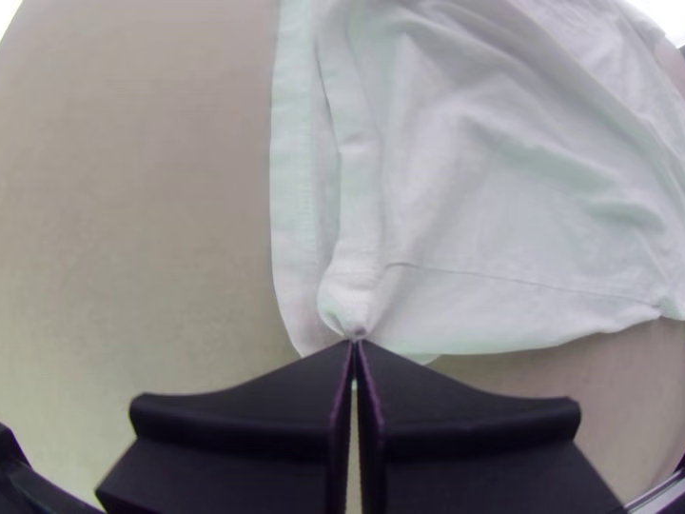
Input: What's farther from the viewpoint: the point at (575,101) or the point at (146,385)?
Output: the point at (575,101)
Input: What's the as-the-crow-flies distance from the point at (572,380) to the point at (105,329)? Use centimeters.
Output: 28.1 cm
Input: depth check: the point at (85,249) beyond the point at (414,22)? (Y/N)
Output: N
Input: Of the point at (105,329) and the point at (572,380), which has the smaller depth?
Output: the point at (105,329)
Input: The point at (362,133): less than 28 cm from camera? (Y/N)
Output: Y
